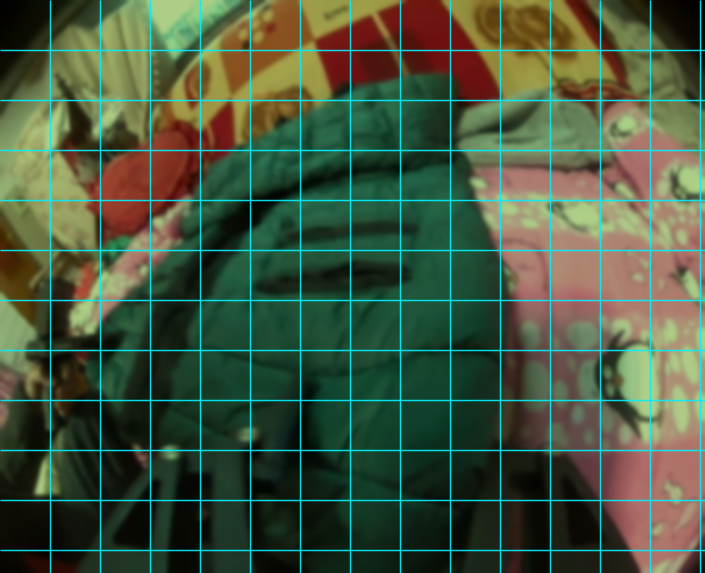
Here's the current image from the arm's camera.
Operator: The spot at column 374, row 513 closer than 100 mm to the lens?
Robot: Yep.
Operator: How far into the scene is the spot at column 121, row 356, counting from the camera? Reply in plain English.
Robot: I'd say 206 mm.
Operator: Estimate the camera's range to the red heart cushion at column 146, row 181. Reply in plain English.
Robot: 545 mm from the camera.
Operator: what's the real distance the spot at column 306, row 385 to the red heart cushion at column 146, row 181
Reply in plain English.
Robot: Just about 828 mm.
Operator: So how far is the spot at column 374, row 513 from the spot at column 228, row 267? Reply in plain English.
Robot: I'd say 202 mm.
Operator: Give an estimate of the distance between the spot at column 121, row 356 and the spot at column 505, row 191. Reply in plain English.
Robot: The distance is about 412 mm.
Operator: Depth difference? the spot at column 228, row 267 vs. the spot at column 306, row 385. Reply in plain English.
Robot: The spot at column 228, row 267 is 89 mm farther back.
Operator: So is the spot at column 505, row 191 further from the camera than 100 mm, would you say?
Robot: Yep.
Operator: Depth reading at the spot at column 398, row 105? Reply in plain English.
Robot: Looks like 244 mm.
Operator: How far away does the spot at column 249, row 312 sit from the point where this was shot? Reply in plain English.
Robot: 164 mm from the camera.
